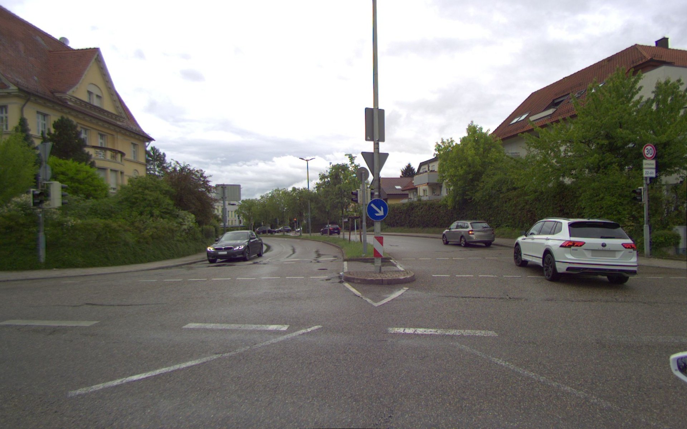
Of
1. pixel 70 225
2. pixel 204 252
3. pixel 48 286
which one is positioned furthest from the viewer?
pixel 204 252

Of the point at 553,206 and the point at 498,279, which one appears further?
the point at 553,206

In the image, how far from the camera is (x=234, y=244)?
632 inches

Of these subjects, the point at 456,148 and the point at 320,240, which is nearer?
the point at 320,240

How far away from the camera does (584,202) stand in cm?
1691

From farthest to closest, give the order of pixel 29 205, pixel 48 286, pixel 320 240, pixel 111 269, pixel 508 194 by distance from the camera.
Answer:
pixel 320 240, pixel 508 194, pixel 29 205, pixel 111 269, pixel 48 286

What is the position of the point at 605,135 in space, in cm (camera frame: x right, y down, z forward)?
(1374, -415, 1869)

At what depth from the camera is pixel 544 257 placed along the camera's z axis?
32.5 ft

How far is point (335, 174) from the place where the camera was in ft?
84.4

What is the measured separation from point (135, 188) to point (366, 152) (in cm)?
1744

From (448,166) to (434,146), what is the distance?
2.82 metres

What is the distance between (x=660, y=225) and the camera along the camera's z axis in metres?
14.6

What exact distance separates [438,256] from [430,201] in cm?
2310

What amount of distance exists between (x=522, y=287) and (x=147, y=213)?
65.4 ft

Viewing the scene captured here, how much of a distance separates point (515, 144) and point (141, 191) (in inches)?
1229

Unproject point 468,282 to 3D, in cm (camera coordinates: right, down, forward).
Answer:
(296, 152, 852)

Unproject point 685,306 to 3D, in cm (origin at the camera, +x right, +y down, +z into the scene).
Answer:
(611, 156, 635)

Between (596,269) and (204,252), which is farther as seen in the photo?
(204,252)

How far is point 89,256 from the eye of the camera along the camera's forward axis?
44.9 feet

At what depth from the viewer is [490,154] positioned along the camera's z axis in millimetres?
28989

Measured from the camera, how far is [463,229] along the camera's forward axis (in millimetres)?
19632

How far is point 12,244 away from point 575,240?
56.2 ft

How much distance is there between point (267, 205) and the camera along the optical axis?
5253 cm
